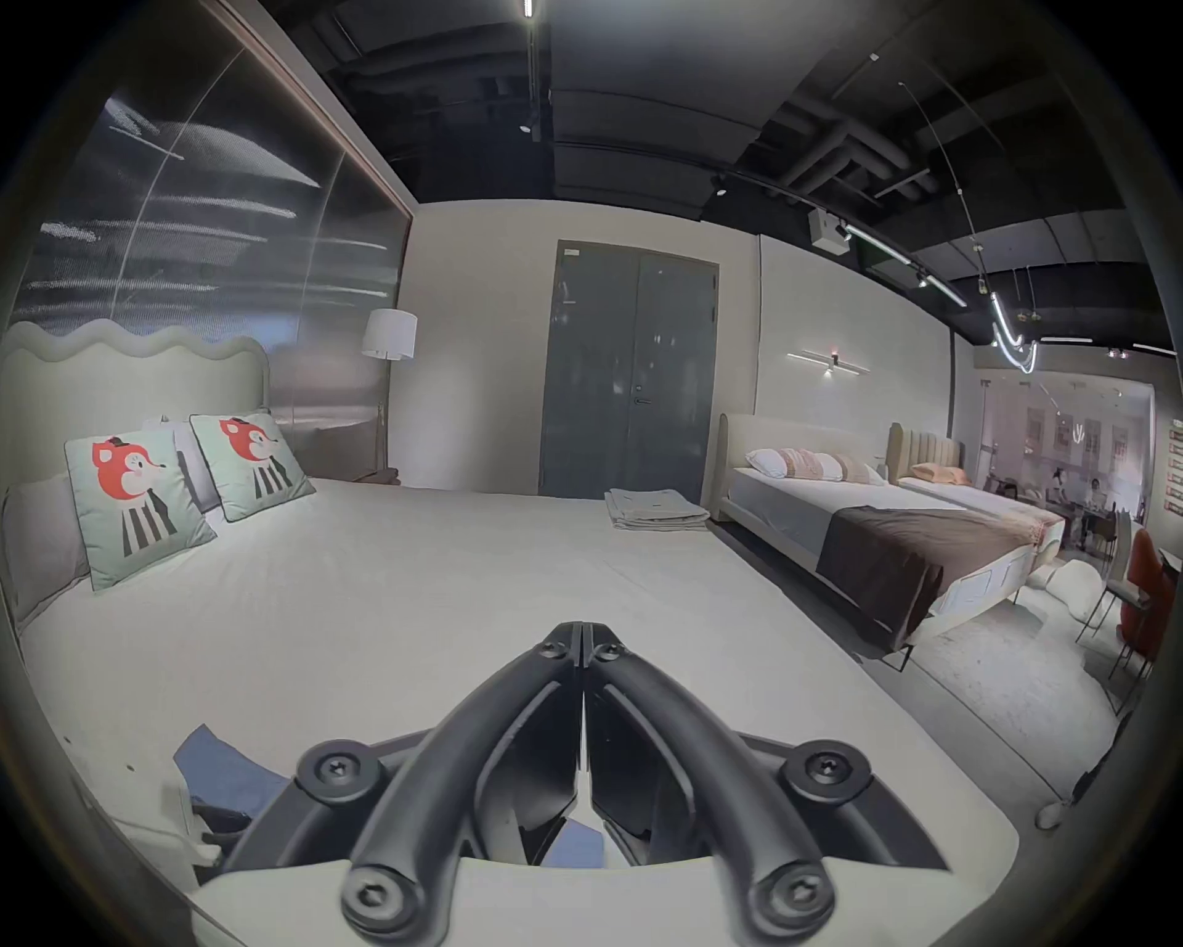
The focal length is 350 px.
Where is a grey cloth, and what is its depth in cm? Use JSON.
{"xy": [655, 511], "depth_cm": 109.1}
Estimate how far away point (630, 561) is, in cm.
79.8
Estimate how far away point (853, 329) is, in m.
2.867
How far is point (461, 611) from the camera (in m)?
0.531
